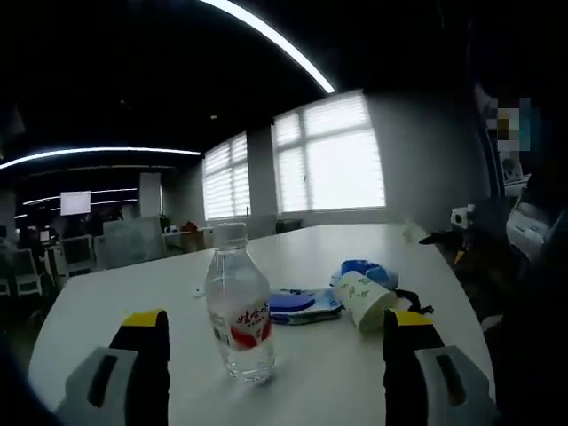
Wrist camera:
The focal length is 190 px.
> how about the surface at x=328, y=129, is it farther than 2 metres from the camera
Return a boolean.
True
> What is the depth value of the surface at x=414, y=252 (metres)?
0.59 metres
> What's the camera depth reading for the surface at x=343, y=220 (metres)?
2.56 metres
